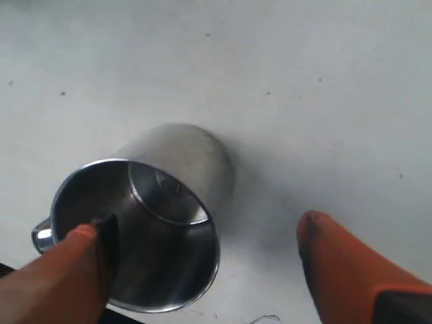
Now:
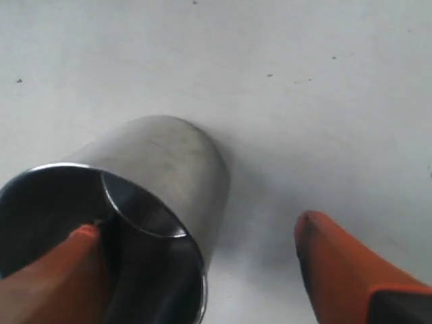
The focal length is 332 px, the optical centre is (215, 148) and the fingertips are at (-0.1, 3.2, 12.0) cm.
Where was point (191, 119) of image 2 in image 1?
[205, 127]
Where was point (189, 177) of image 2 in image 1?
[205, 172]
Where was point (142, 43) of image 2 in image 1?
[166, 63]
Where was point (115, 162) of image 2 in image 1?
[148, 156]
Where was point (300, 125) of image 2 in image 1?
[293, 133]
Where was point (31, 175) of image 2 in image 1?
[83, 171]
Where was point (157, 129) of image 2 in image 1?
[178, 133]
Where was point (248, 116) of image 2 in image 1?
[251, 125]
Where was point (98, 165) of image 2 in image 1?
[135, 158]
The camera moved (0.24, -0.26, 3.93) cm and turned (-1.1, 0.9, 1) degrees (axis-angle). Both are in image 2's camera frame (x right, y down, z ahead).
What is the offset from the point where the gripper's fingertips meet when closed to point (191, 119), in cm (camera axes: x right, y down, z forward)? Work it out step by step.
Match in image 1: (205, 127)
Lens distortion: small
Corrected for the turn = (205, 127) rotated by (1.1, -0.9, -1) degrees = (199, 121)
Shift in x = 199 - 191 = 8 px, too small to triangulate
Estimated depth ≈ 17.9 cm
Right of the camera = (x - centre x) * depth / focal length = (191 - 215) * 17.9 / 332 = -1.3 cm
Down from the camera = (y - centre y) * depth / focal length = (119 - 148) * 17.9 / 332 = -1.6 cm
From the fingertips = (right, down, depth) - fingertips = (-1.3, -1.6, 17.9) - (-0.1, 3.2, 12.0) = (-1.2, -4.8, 5.9) cm
Between the fingers? no
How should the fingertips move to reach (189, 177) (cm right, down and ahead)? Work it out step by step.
Match in image 1: (205, 172)
Lens distortion: small
Corrected for the turn = (205, 172) rotated by (1.1, -0.9, -1) degrees = (200, 166)
Shift in x = 200 - 189 = 11 px
Pixels from centre = 200 - 215 = -15 px
Depth = (focal length * move right - pixels from centre * move ahead) / shift = (332 * 0.24 - (-15) * 3.93) / 11 = (79.68 - (-58.95)) / 11 = 138.63 / 11 = 12.6 cm
Right of the camera = (x - centre x) * depth / focal length = (189 - 215) * 12.6 / 332 = -1.0 cm
Down from the camera = (y - centre y) * depth / focal length = (177 - 148) * 12.6 / 332 = 1.1 cm
From the fingertips = (right, down, depth) - fingertips = (-1.0, 1.1, 12.6) - (-0.1, 3.2, 12.0) = (-0.9, -2.1, 0.6) cm
Between the fingers? maybe
